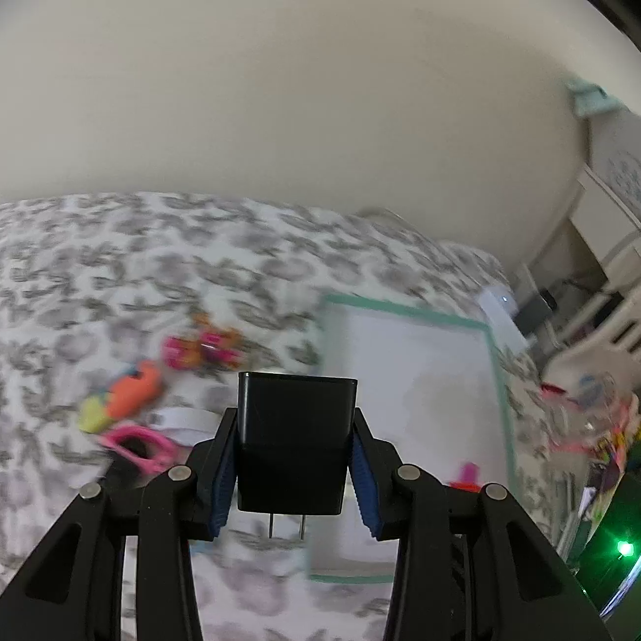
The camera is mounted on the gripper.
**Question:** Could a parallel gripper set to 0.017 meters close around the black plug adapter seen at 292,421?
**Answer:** No

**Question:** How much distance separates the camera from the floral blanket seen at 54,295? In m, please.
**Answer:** 0.340 meters

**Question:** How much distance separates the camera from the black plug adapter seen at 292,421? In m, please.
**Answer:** 0.101 meters

